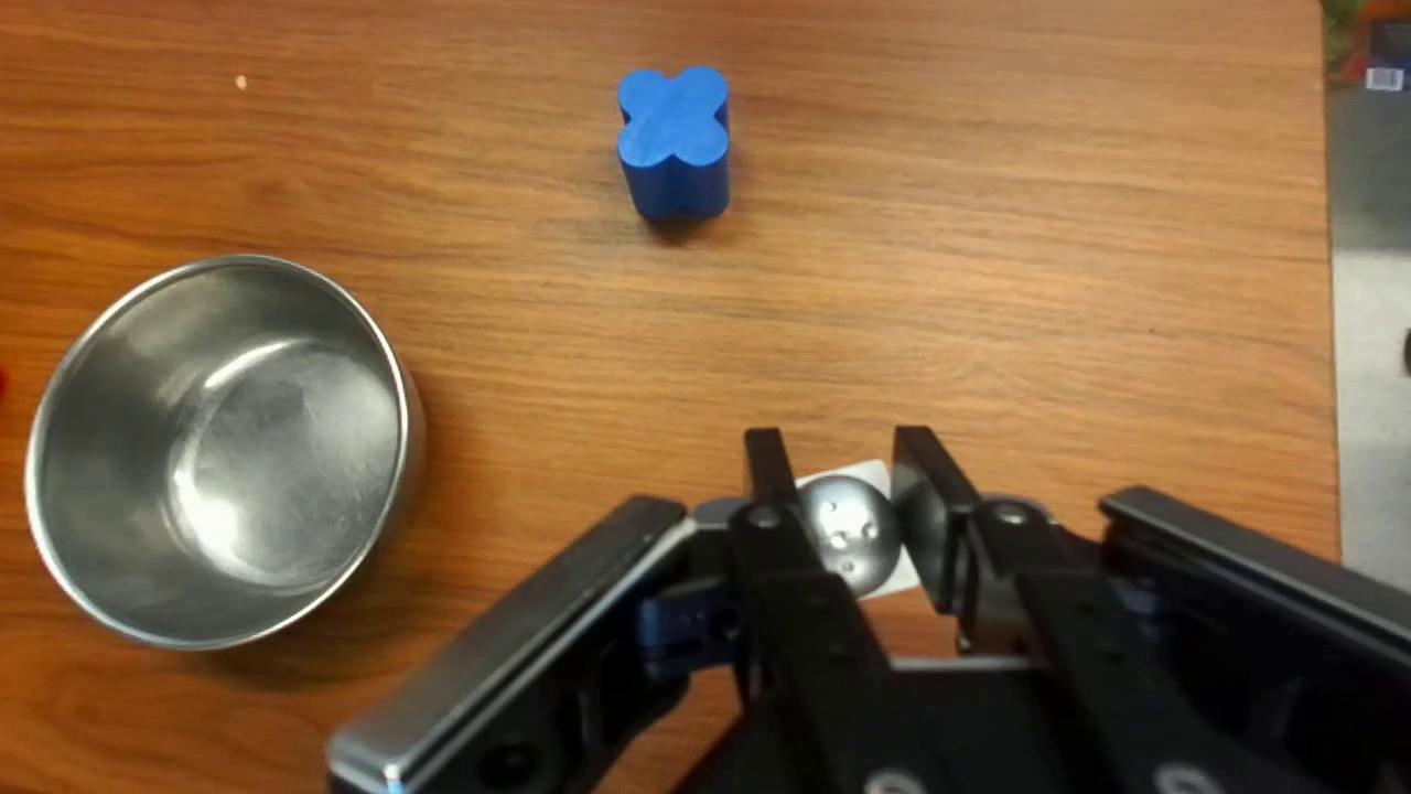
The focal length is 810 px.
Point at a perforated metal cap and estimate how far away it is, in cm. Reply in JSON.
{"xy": [849, 534], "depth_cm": 15.8}
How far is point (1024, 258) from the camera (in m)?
0.294
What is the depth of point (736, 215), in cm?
30.4
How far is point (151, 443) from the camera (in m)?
0.283
